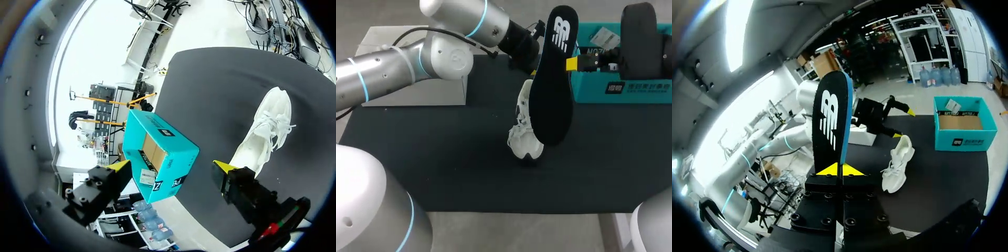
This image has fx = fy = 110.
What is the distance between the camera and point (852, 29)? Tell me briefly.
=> That's 119.4 inches.
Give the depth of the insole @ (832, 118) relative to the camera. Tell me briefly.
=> 5.0 inches or so.
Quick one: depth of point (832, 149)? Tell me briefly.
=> The depth is 5.0 inches.
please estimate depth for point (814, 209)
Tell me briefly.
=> Roughly 2.2 inches from the viewpoint.
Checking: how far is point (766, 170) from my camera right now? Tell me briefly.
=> The depth is 73.4 inches.
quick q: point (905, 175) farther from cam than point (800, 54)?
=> no
